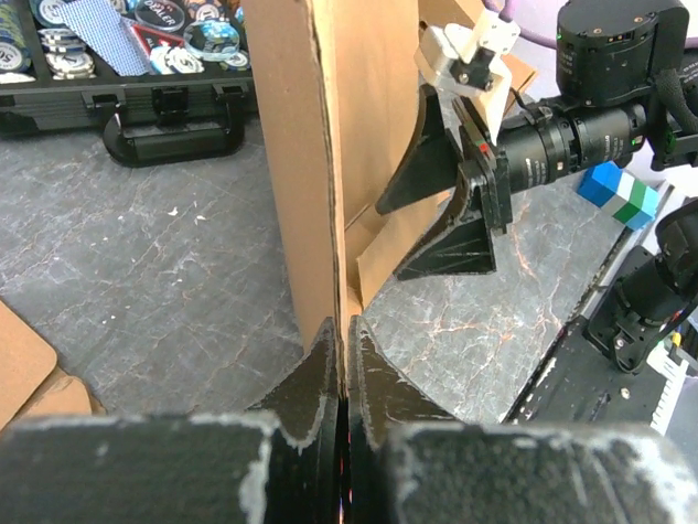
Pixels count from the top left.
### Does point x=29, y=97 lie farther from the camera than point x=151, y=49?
No.

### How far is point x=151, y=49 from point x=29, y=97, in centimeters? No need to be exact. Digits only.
13

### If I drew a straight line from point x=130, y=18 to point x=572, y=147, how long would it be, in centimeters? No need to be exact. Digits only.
45

